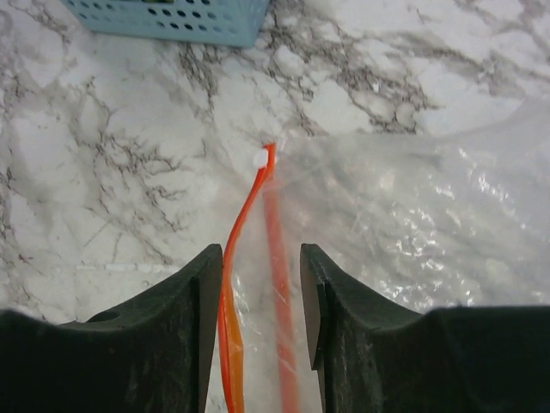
1. what is distance between pixel x=491, y=254 and pixel x=416, y=187
Report lengths in centimetres.
6.9 cm
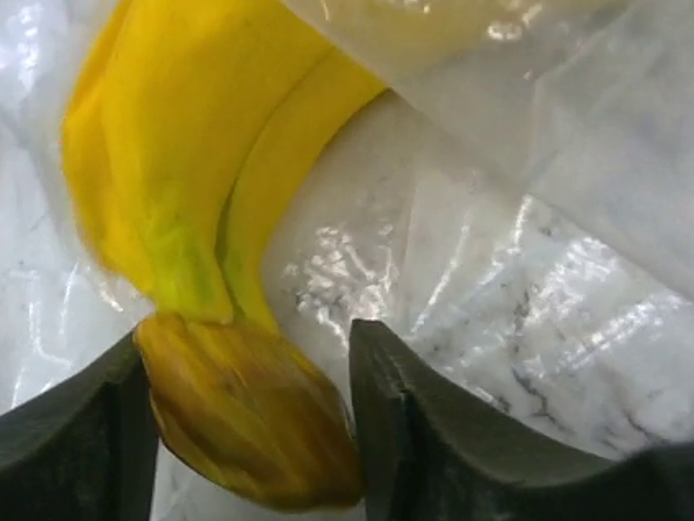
2. what is distance between pixel x=534, y=131 and pixel x=2, y=218
Report lengths in centimetres.
19.5 cm
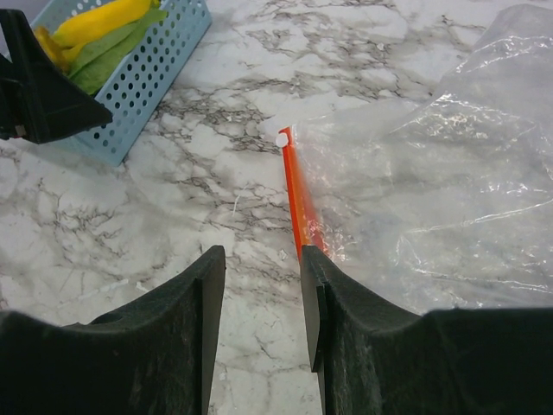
3. what is distance between pixel x=466, y=96 and pixel x=214, y=314
Report lengths in centimetres.
35.8 cm
